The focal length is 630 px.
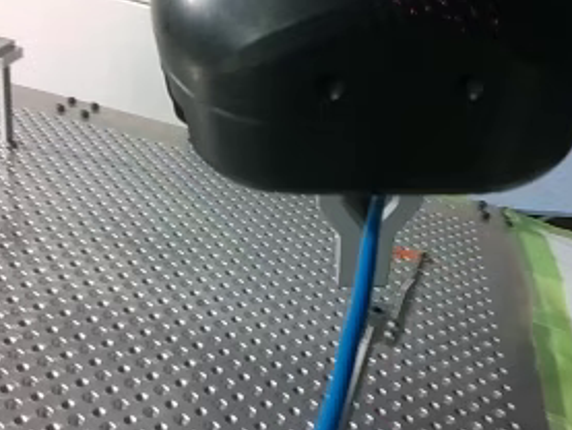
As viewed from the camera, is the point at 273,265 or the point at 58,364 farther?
the point at 273,265

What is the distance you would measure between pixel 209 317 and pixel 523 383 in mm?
258

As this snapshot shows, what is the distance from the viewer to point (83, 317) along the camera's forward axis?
0.47 metres

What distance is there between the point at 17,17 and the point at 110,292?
0.90 m

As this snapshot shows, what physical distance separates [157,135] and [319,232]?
25.6 centimetres

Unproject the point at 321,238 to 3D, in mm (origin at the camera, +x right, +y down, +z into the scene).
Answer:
(36, 24, 636)

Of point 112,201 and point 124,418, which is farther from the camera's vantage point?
point 112,201

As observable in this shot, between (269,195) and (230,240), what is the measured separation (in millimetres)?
111

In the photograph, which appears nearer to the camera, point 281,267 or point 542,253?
point 281,267

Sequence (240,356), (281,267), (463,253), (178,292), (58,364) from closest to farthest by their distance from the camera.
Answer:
(58,364) → (240,356) → (178,292) → (281,267) → (463,253)

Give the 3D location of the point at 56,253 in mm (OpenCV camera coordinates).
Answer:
(-191, 32, 535)

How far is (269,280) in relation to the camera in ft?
1.83

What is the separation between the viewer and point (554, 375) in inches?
20.11

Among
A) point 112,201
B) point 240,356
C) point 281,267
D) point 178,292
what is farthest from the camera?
point 112,201

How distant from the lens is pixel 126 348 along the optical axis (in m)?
0.45

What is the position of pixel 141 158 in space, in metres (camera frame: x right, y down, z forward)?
(-0.162, -0.063, 0.717)

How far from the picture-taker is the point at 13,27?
1.22m

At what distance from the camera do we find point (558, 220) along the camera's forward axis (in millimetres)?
833

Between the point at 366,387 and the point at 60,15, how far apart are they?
101.3 centimetres

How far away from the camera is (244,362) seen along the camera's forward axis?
45.8cm

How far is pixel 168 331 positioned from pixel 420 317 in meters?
0.22

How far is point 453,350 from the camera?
0.51 meters

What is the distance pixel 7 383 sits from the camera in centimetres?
40.6
